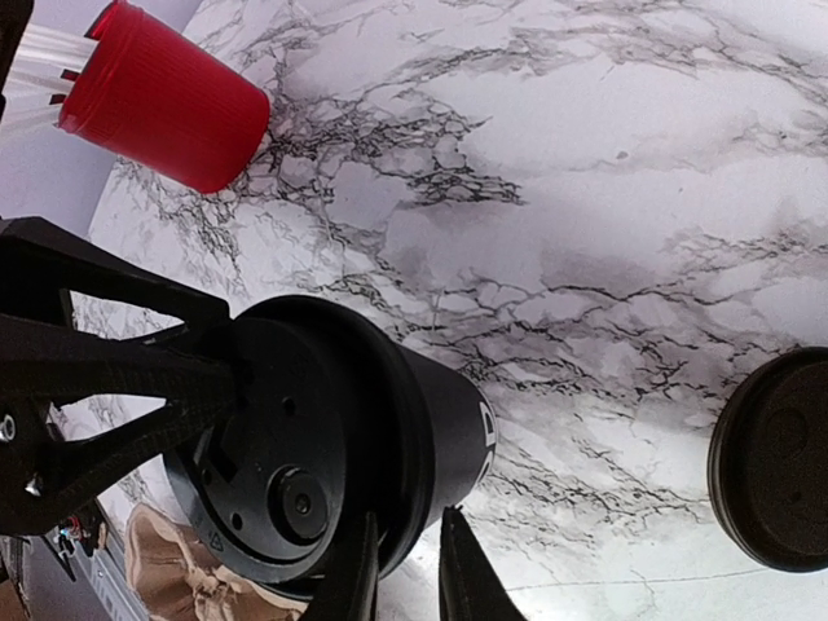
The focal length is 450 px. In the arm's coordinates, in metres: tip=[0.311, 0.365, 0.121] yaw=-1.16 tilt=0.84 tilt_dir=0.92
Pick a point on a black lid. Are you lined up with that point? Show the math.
Black lid: at (769, 456)
Spot straight below the gripper: (408, 533)
Error right in the image ≈ 0.103 m
Error up in the image ≈ 0.003 m
Image right, in the arm's axes = (cos(yaw), sin(yaw)) = (cos(-1.16), sin(-1.16)) = (0.399, -0.917)
Image up, in the arm's axes = (-sin(yaw), cos(yaw)) = (0.917, 0.399)
Move = error right × image right + error up × image up = 0.103 × (0.399, -0.917) + 0.003 × (0.917, 0.399) = (0.044, -0.093) m
Target = tip + move = (0.311, 0.365) + (0.044, -0.093) = (0.355, 0.272) m
Distance to move = √(0.044² + (-0.093)²) = 0.103 m
Lined up (within 0.02 m)? 0.103 ≥ 0.02, so no
